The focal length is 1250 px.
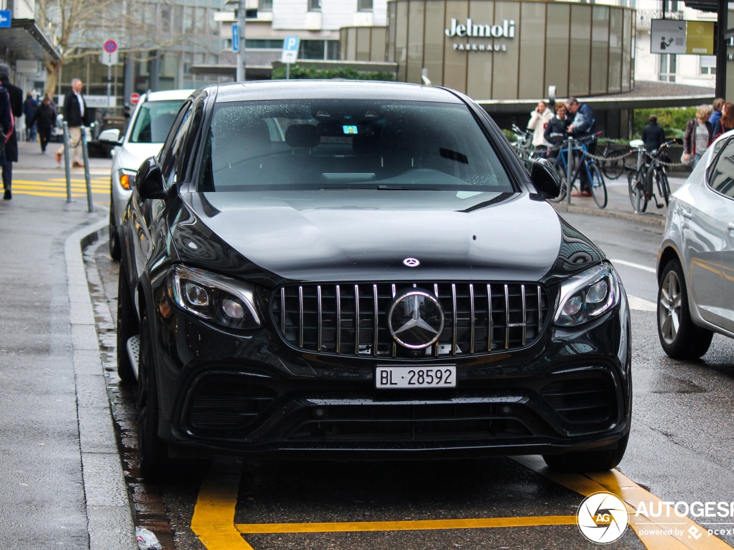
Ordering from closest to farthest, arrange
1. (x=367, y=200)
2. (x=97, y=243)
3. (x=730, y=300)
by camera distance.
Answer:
(x=367, y=200) < (x=730, y=300) < (x=97, y=243)

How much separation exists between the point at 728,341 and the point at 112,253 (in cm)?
674

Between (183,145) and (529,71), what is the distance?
148ft

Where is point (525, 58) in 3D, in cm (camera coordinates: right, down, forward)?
(631, -865, 4998)

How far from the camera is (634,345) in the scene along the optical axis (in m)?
8.75

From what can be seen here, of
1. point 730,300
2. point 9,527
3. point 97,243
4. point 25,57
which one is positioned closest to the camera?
point 9,527

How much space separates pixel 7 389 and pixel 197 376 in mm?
2508

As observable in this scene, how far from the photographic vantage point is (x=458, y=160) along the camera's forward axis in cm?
603

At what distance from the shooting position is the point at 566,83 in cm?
4983

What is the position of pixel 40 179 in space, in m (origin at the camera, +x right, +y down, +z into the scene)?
(-6.49, -1.90, 24.88)

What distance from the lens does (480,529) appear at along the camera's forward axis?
4524 mm

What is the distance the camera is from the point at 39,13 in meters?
62.2

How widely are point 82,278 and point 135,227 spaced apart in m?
4.81

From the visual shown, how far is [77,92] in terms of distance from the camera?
89.6 ft

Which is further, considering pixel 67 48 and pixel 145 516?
pixel 67 48

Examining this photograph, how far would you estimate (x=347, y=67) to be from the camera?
54249 millimetres

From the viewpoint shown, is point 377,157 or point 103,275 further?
point 103,275

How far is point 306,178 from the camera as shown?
5.76m

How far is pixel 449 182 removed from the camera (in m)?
5.89

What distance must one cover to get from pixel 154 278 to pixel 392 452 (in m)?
1.17

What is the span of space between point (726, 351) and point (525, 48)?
42.6m

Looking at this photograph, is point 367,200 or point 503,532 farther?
point 367,200

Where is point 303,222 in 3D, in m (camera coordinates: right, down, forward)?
(-0.25, -0.21, 4.95)
